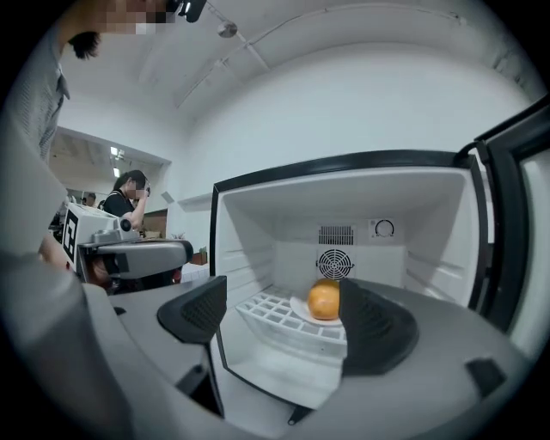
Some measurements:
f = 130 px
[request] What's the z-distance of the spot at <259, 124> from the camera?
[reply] Roughly 106.5 centimeters from the viewpoint.
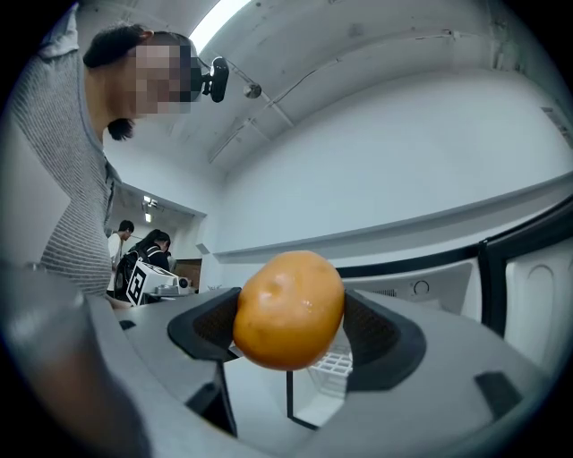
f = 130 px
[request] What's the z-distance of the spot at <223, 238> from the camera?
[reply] Roughly 187.8 centimeters from the viewpoint.
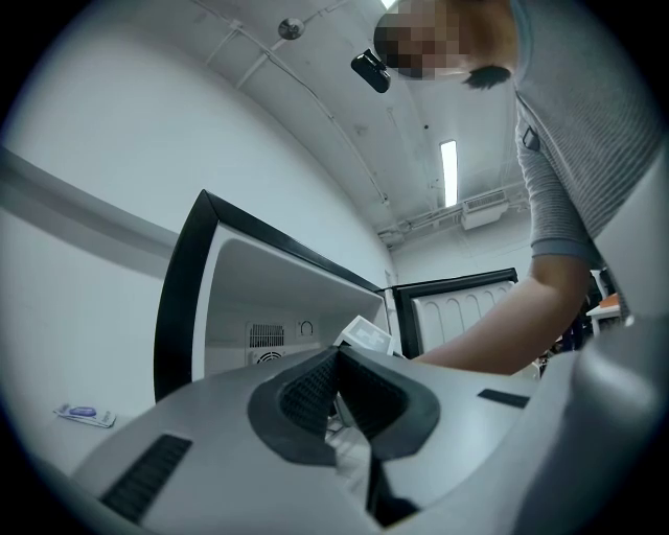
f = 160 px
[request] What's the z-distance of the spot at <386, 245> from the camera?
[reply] Roughly 360.4 centimeters from the viewpoint.
